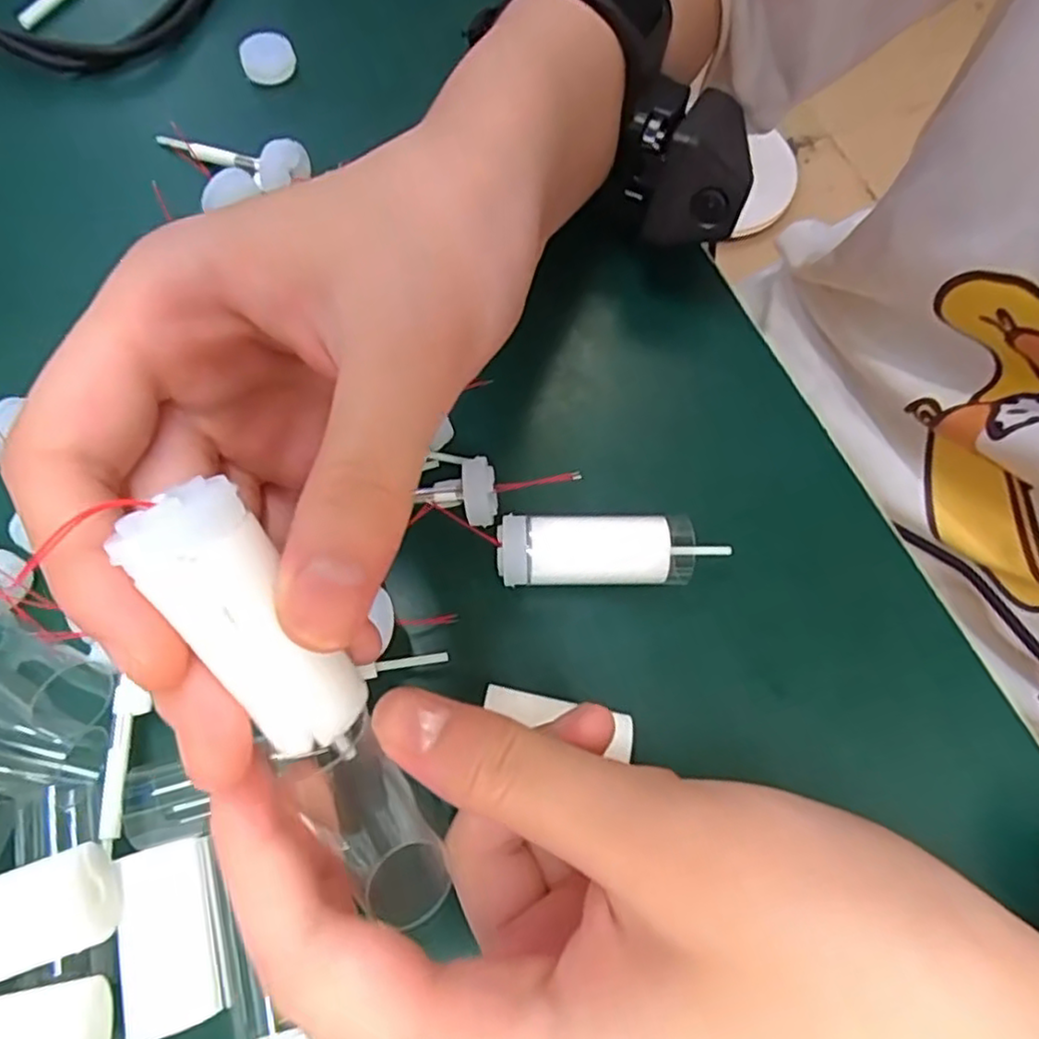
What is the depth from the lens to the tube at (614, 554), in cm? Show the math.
Edge pixels: (497, 550), (730, 550)
Physical span across the view ~ 7.0 cm
Apparent span = 730 - 497 = 233 px
Focal length ~ 680 px
Depth = focal length * physical span / apparent span = 680 * 7.0 / 233 = 20.4 cm
